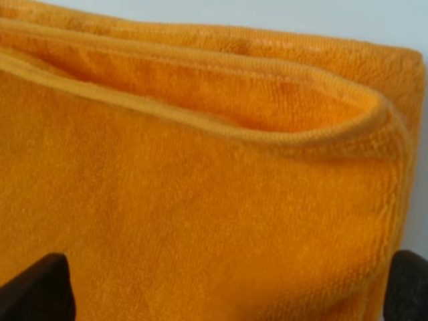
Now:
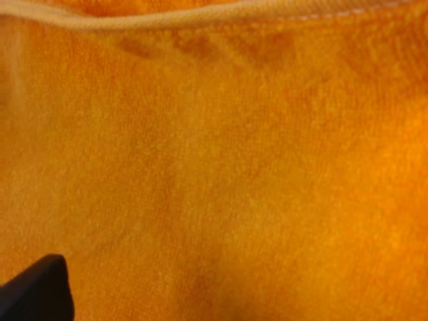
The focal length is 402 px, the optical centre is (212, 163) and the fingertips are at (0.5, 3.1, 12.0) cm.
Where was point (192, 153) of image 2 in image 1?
[136, 182]
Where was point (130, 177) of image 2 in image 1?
[75, 200]
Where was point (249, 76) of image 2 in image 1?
[188, 129]
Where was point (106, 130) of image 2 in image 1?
[56, 158]
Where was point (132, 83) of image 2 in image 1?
[83, 121]
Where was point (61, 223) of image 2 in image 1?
[3, 237]
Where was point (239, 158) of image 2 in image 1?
[177, 189]
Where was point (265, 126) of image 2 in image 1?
[198, 166]
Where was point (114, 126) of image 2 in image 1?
[63, 155]
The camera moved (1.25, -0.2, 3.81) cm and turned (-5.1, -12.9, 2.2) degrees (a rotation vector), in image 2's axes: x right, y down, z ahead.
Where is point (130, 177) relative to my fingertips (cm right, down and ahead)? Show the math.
In image 1: (75, 200)
Lens distortion: small
With the camera's turn undone = (75, 200) rotated by (5.1, 12.9, -2.2) degrees = (171, 166)
Parallax in x = 171 - 130 = 41 px
Pixels from centre = 171 - 212 = -41 px
Depth = (focal length * move right - pixels from centre * move ahead) / parallax = (402 * 1.25 - (-41) * 3.81) / 41 = (502.5 - (-156.21)) / 41 = 658.71 / 41 = 16.1 cm
Right of the camera = (x - centre x) * depth / focal length = (130 - 212) * 16.1 / 402 = -3.3 cm
Down from the camera = (y - centre y) * depth / focal length = (177 - 163) * 16.1 / 402 = 0.6 cm
Offset = (right, down, depth) - fingertips = (-3.3, 0.6, 16.1) - (0.5, 3.1, 12.0) = (-3.8, -2.5, 4.1) cm
Between the fingers? no
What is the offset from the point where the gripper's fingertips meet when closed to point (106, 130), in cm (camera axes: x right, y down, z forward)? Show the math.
In image 1: (56, 158)
Lens distortion: small
With the camera's turn undone = (56, 158) rotated by (5.1, 12.9, -2.2) degrees = (152, 127)
Parallax in x = 152 - 106 = 46 px
Pixels from centre = 152 - 212 = -60 px
Depth = (focal length * move right - pixels from centre * move ahead) / parallax = (402 * 1.25 - (-60) * 3.81) / 46 = (502.5 - (-228.6)) / 46 = 731.1 / 46 = 15.9 cm
Right of the camera = (x - centre x) * depth / focal length = (106 - 212) * 15.9 / 402 = -4.2 cm
Down from the camera = (y - centre y) * depth / focal length = (130 - 163) * 15.9 / 402 = -1.3 cm
Offset = (right, down, depth) - fingertips = (-4.2, -1.3, 15.9) - (0.5, 3.1, 12.0) = (-4.7, -4.4, 3.9) cm
Between the fingers? no
